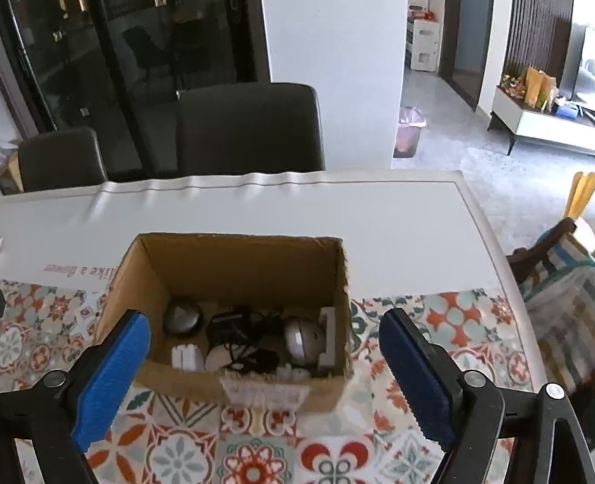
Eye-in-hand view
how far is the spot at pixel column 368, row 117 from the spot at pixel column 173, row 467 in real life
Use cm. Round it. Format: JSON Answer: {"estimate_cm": 150}
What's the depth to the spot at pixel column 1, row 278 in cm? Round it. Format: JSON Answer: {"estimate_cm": 47}
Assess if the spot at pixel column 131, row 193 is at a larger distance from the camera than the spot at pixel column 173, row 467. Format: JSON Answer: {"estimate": true}
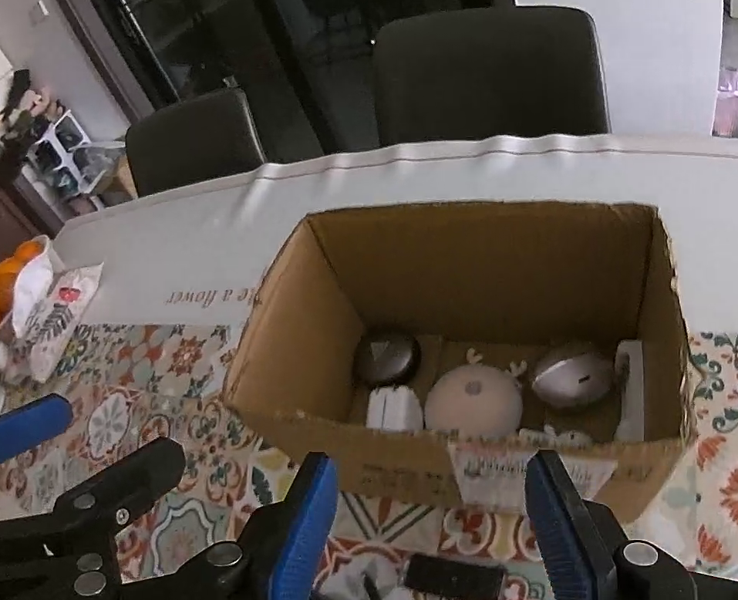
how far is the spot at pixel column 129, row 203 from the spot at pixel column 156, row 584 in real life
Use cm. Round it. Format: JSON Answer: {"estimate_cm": 94}
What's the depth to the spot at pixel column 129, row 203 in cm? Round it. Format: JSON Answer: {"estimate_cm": 86}
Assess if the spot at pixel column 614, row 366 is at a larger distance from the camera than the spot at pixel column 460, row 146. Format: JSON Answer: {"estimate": false}
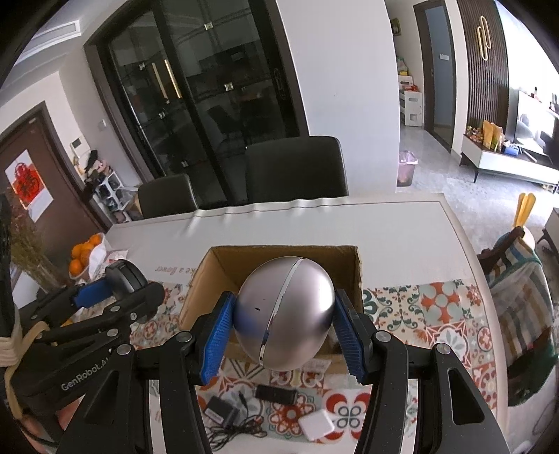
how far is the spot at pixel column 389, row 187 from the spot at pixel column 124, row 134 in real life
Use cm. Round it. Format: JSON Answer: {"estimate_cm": 226}
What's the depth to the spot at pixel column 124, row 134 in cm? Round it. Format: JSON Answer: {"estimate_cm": 135}
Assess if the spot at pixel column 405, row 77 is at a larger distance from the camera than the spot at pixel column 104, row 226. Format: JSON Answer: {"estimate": true}
